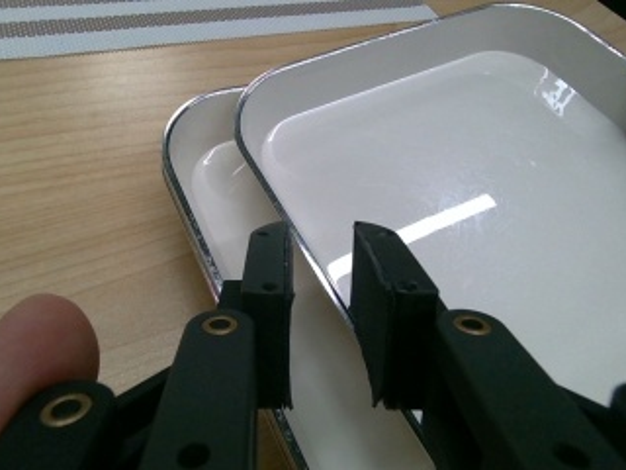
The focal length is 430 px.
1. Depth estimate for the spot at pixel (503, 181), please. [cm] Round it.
I'd say 17 cm.
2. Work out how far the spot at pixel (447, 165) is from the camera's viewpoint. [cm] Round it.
Looks like 17 cm.
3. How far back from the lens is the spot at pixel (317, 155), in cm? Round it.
Close to 16 cm.
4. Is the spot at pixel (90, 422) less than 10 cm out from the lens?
Yes
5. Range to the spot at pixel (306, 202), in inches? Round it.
It's 6 in away.
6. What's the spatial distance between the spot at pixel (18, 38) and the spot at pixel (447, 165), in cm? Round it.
roughly 18 cm
